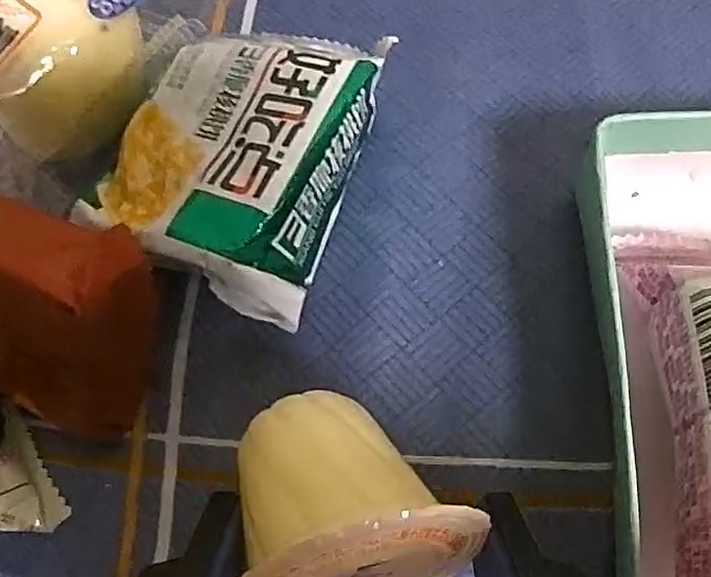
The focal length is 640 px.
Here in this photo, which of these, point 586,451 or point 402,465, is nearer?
point 402,465

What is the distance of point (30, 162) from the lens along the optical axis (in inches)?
6.09

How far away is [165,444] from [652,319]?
0.110 meters

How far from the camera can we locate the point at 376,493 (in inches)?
3.83

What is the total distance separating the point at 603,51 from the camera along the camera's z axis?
158 millimetres

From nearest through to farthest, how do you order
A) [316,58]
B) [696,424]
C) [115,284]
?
[696,424]
[115,284]
[316,58]

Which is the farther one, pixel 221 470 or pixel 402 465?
pixel 221 470

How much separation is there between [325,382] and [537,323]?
0.049m

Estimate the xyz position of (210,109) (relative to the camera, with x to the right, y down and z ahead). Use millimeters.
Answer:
(-34, -42, 145)

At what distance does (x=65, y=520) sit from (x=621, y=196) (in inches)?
5.99

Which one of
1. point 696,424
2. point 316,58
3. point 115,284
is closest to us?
point 696,424

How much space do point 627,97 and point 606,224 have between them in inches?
2.40

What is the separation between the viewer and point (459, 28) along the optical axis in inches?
6.58

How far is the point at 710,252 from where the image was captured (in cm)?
12.5

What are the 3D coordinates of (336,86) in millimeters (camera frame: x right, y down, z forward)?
(-4, -45, 138)

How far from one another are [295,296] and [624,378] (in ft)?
0.225

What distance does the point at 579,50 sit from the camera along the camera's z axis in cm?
15.9

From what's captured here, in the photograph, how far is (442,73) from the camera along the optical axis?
16.3 centimetres

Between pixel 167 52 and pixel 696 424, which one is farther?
pixel 167 52

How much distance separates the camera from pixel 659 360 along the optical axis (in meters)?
0.104

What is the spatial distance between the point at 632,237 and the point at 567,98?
0.151 ft

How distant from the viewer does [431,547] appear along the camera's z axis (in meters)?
0.096

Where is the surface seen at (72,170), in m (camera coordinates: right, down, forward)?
(-0.078, -0.034, 0.163)
